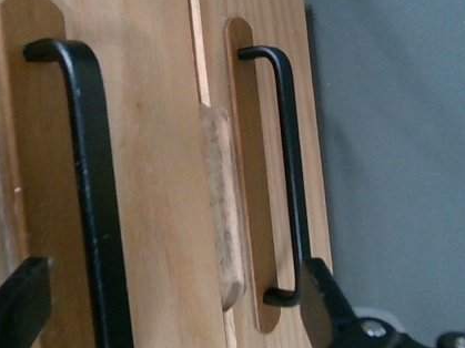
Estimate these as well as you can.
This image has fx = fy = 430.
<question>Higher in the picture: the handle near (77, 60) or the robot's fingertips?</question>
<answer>the handle near (77, 60)</answer>
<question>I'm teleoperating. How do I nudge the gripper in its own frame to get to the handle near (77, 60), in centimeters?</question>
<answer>left 3.0 cm, then up 7.4 cm, then back 0.3 cm</answer>
